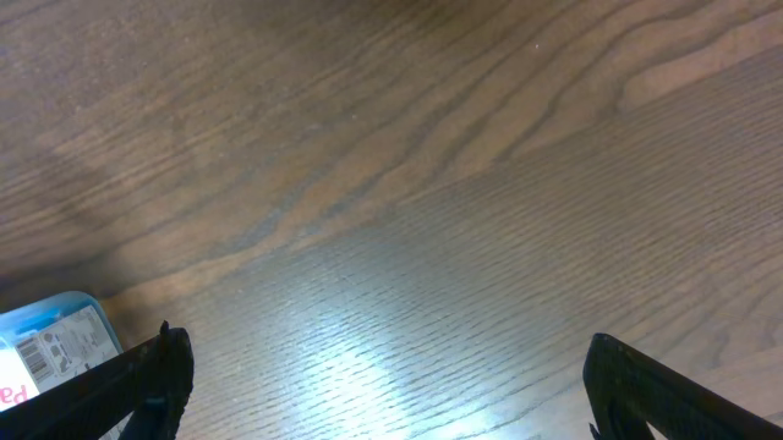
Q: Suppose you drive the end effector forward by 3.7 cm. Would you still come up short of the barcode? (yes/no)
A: Yes
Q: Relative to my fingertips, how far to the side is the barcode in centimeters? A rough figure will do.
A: Left: 19 cm
